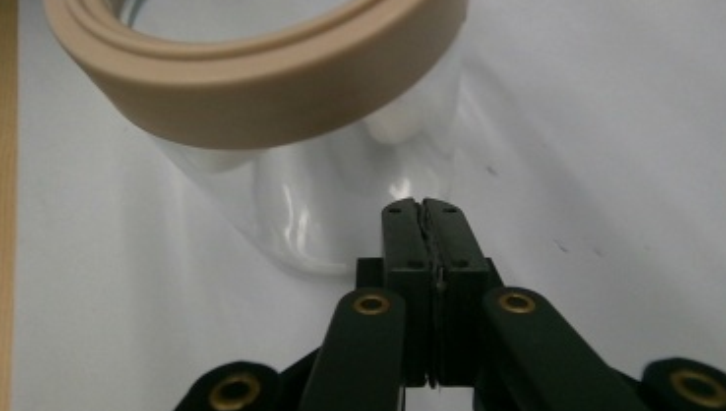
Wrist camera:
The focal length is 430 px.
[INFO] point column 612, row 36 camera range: 6.9 in
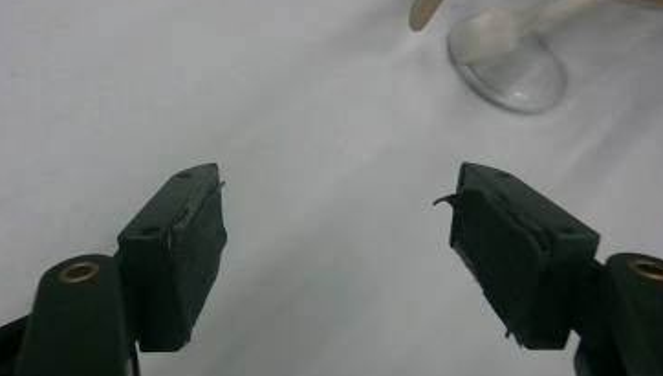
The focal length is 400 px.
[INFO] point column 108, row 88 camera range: 7.0 in
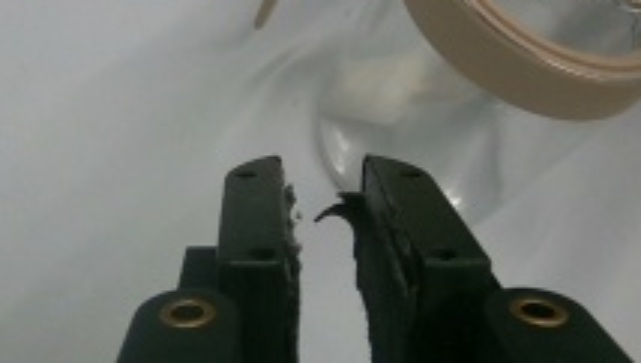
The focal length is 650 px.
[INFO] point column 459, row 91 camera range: 7.8 in
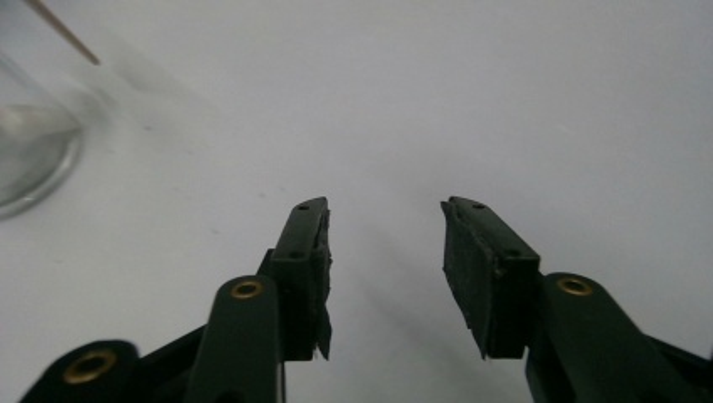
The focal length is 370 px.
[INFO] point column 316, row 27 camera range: 9.4 in
